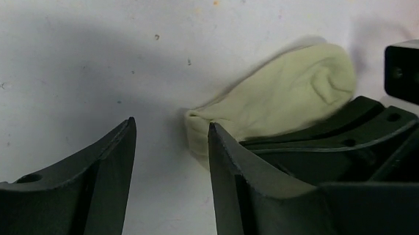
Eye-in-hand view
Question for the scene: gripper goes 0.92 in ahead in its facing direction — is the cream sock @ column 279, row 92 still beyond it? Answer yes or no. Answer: Yes.
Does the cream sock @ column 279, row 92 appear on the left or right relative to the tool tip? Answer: right
